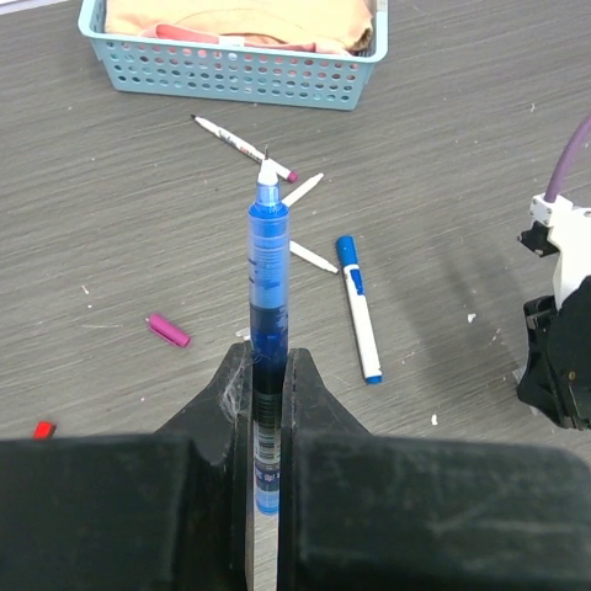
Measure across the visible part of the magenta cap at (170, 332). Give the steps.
True size: about 4.4 cm
Edge pixels: (148, 318), (188, 344)
Size in the image = sqrt((188 - 148)^2 + (344 - 318)^2) = 48 px
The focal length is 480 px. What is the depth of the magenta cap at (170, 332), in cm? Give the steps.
Depth = focal length * true size / size in the image = 480 * 4.4 / 48 = 44.0 cm
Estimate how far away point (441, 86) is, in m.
0.551
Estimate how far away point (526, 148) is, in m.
0.528
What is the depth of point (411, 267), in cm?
47.7
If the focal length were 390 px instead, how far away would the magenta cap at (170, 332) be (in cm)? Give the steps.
Depth = focal length * true size / size in the image = 390 * 4.4 / 48 = 35.8 cm
